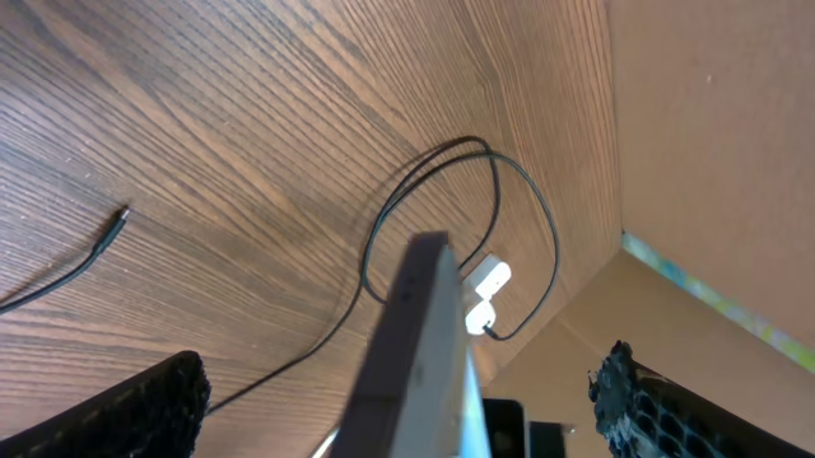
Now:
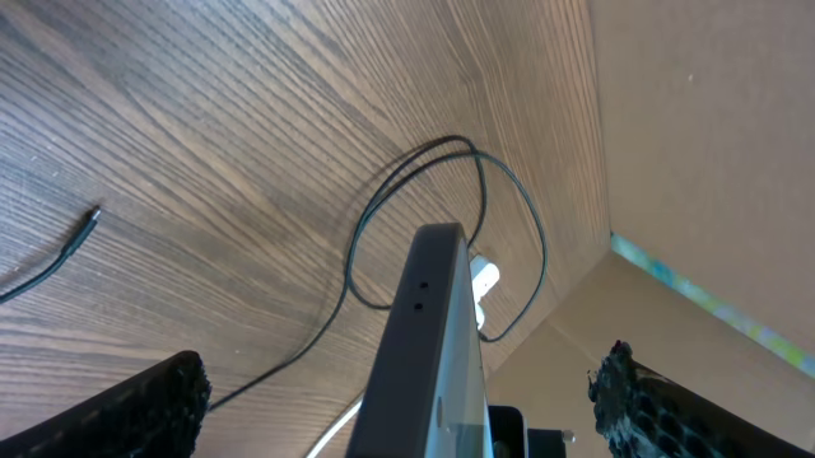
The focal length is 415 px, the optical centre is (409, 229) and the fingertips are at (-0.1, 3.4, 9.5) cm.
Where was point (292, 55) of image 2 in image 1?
[314, 59]
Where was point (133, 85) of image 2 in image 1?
[162, 90]
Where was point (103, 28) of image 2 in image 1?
[136, 35]
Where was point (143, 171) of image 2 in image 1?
[169, 172]
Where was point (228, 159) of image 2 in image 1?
[250, 160]
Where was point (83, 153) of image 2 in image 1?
[114, 155]
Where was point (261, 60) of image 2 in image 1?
[284, 64]
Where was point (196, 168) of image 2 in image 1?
[220, 169]
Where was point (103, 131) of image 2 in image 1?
[133, 134]
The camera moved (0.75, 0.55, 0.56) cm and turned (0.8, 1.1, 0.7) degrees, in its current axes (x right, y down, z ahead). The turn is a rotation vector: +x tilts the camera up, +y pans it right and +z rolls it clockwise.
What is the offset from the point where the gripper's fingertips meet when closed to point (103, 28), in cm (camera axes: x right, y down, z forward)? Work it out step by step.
Same point in image 1: (136, 35)
Lens distortion: small
Corrected for the turn = (136, 35) rotated by (-0.8, -1.1, -0.7) degrees = (124, 43)
Disparity in x = 124 − 103 = 21 px
Pixels from centre = 124 − 409 = -285 px
Depth = (focal length × move right − pixels from centre × move ahead) ÷ disparity = (415 × 0.75 − (-285) × 0.56) ÷ 21 = (311.25 − (-159.6)) ÷ 21 = 470.85 ÷ 21 = 22.4 cm
Right of the camera ≈ -16.7 cm
Down from the camera ≈ -11.0 cm
Offset = (right, down, depth) − fingertips = (-16.7, -11.0, 22.4) − (-0.1, 3.4, 9.5) = (-16.6, -14.4, 12.9) cm
Between the fingers? no
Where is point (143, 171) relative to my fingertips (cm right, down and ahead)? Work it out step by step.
Same point in image 1: (169, 172)
Lens distortion: small, but the point shifts too little to triangulate reliably
Depth ≈ 27.1 cm
Right of the camera ≈ -17.6 cm
Down from the camera ≈ -3.9 cm
Offset = (right, down, depth) − fingertips = (-17.6, -3.9, 27.1) − (-0.1, 3.4, 9.5) = (-17.5, -7.3, 17.6) cm
Between the fingers? no
